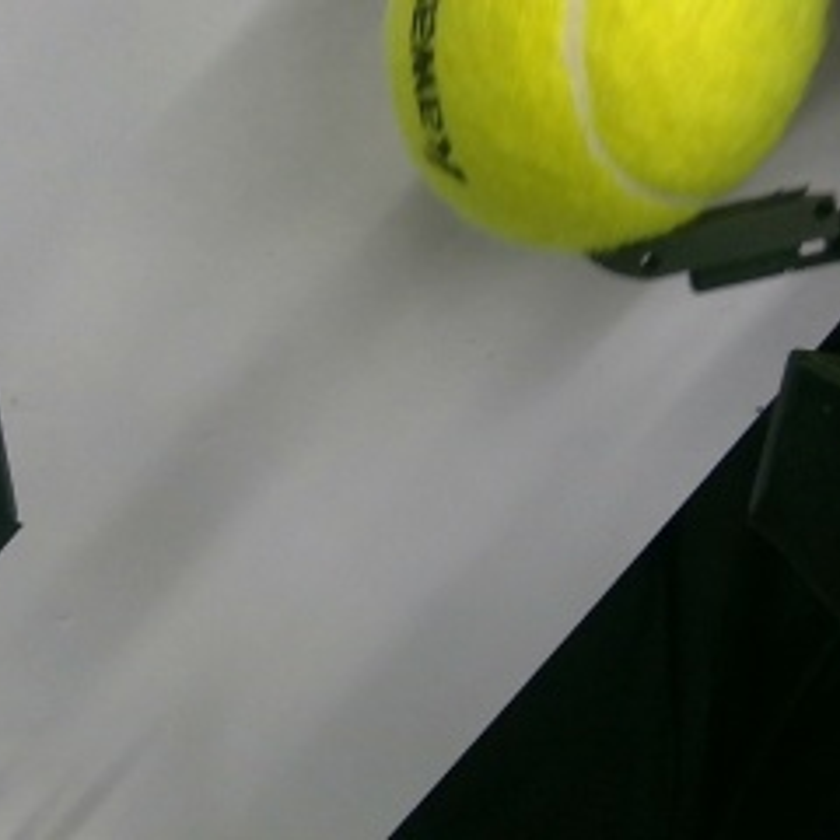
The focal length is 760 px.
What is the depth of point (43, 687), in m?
0.204
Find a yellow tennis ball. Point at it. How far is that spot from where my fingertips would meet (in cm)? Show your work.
Where the fingertips would meet: pixel (383, 387), depth ≈ 10.8 cm
Yellow tennis ball: pixel (593, 113), depth ≈ 11.0 cm
Ahead = object depth - fingertip depth = 11.0 - 10.8 = 0.2 cm
Right of the fingertips ≈ 3.0 cm
Down from the fingertips ≈ -4.0 cm
Straight-line distance = √(ahead² + right² + down²) = √(0.2² + 3.0² + (-4.0)²) = 5.0 cm
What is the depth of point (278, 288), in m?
0.193
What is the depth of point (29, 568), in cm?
19.8
